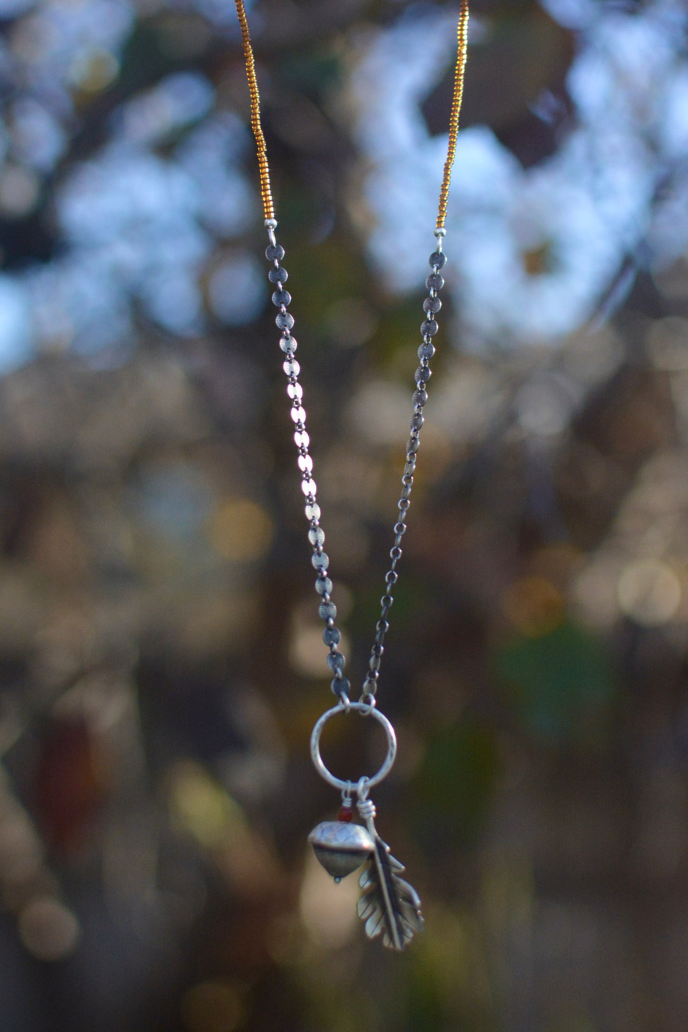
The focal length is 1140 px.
distance camera to the silver oak leaf charm near (387, 893): 24 centimeters.
nearest to cam (the silver ring pendant|the spot at (496, 103)): The silver ring pendant.
viewer distance to the acorn charm near (341, 846): 23 centimeters.
depth reading for the spot at (533, 641): 35 centimeters.
camera range to the spot at (532, 689): 34 centimeters.
dist the spot at (491, 3) to the acorn charm near (341, 846): 24 centimeters.
viewer distance to the spot at (491, 3): 33 centimeters.
the silver oak leaf charm near (387, 893) ↔ the silver ring pendant near (368, 713) distance: 4 centimeters.
